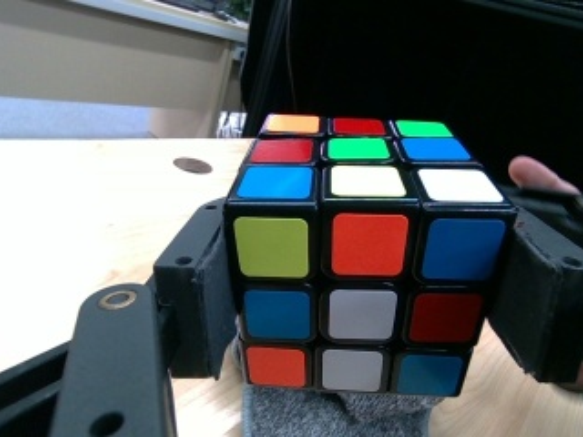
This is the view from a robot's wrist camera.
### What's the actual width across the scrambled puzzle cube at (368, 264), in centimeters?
5.8 centimeters.

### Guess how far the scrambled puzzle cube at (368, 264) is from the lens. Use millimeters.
86 millimeters.

